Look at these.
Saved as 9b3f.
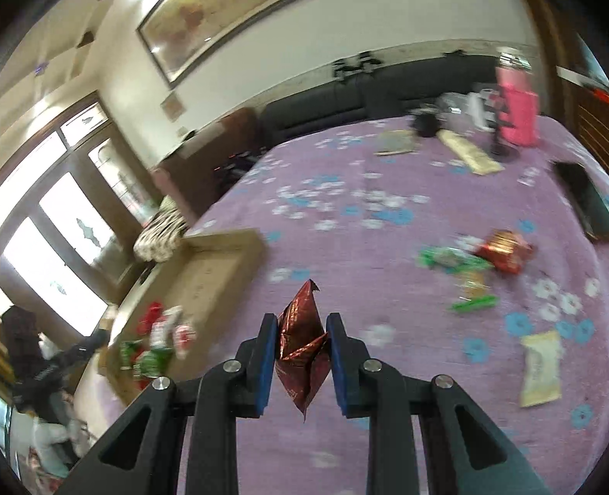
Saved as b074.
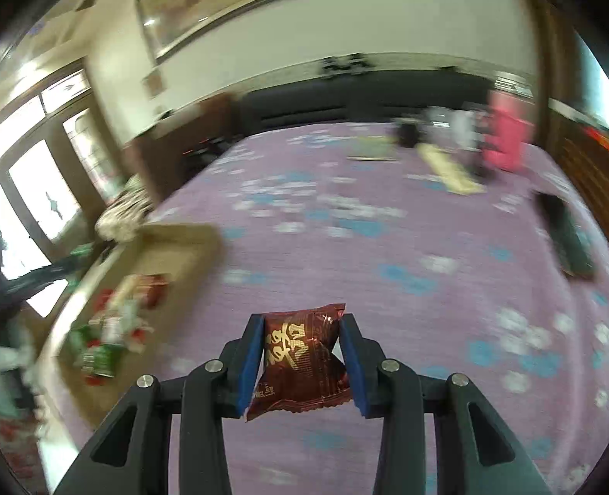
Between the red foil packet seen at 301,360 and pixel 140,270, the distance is 35.8 centimetres.
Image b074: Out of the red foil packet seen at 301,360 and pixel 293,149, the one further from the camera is pixel 293,149.
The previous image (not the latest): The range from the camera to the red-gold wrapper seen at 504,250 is 15.3 centimetres.
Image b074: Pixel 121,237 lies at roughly 178.7 centimetres from the camera.
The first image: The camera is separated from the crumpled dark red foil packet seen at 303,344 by 10.7 centimetres.
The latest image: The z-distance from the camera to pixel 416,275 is 21.5 centimetres.
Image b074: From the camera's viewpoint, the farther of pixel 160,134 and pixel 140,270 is pixel 160,134.
